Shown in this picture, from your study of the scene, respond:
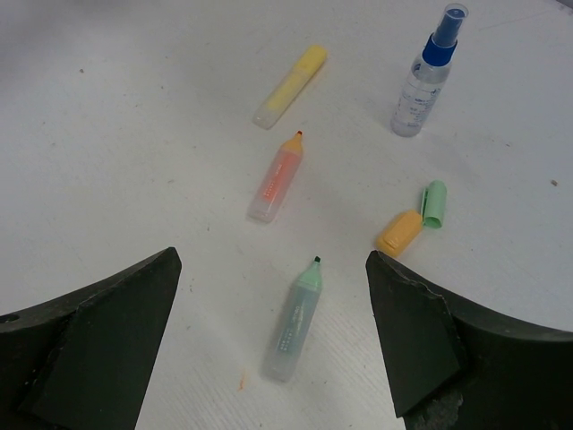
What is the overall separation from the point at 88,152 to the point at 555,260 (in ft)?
1.522

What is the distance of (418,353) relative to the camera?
0.308 ft

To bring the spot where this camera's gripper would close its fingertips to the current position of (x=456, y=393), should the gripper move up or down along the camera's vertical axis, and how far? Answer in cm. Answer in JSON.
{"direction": "down", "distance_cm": 2.0}

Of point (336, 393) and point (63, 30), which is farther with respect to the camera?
point (63, 30)

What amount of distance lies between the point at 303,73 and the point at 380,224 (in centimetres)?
18.6

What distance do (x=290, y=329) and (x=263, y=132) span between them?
0.203m

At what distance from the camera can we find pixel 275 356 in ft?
0.909

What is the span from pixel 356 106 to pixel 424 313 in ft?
1.074

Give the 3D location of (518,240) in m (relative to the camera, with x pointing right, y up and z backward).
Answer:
(0.211, -0.018, -0.315)

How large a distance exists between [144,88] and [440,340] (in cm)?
41.6

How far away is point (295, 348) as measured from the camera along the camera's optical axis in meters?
0.277

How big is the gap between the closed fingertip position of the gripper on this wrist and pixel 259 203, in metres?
0.181

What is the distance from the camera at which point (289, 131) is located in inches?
14.53

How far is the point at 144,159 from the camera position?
361mm

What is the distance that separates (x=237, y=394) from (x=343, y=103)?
302 mm

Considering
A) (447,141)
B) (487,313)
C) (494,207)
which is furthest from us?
(447,141)

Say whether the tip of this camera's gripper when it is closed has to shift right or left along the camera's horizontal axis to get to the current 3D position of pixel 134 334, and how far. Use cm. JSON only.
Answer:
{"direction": "left", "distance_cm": 4.1}

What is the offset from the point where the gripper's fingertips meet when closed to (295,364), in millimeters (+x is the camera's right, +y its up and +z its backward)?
(13, -97, -127)

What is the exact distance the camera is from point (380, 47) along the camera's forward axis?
0.412 m

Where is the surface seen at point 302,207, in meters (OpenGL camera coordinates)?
(0.015, 0.012, -0.335)

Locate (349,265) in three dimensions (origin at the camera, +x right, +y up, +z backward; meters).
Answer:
(0.056, -0.040, -0.311)

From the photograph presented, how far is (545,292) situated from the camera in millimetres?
296

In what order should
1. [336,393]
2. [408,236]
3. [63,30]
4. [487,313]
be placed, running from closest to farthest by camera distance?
[487,313] < [336,393] < [408,236] < [63,30]

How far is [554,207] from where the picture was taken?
0.326 m

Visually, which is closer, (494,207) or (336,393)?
(336,393)

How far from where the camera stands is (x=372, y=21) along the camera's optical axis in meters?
0.430

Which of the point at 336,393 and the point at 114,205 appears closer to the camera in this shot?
the point at 336,393
